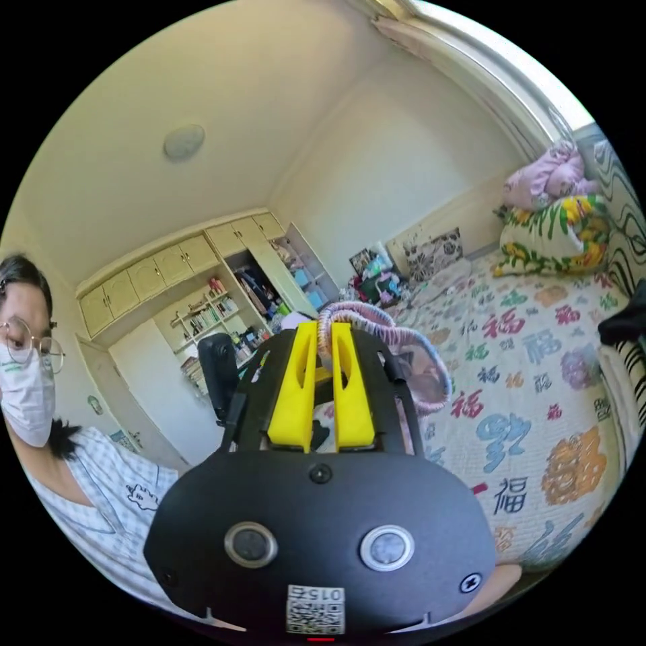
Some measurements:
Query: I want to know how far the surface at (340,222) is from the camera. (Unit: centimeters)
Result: In camera coordinates, the surface at (340,222) has a depth of 241.2 cm.
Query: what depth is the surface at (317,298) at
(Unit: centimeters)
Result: From where the picture was taken, the surface at (317,298) is about 323.5 cm away.
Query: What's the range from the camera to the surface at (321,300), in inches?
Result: From where the picture was taken, the surface at (321,300) is about 128.5 in away.
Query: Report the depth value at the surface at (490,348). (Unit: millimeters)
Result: The distance from the camera to the surface at (490,348) is 553 mm.
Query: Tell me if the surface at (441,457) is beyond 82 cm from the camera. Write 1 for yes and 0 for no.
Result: 0
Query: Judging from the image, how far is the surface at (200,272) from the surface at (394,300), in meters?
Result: The 3D distance between the surface at (200,272) and the surface at (394,300) comes to 2.566 m.
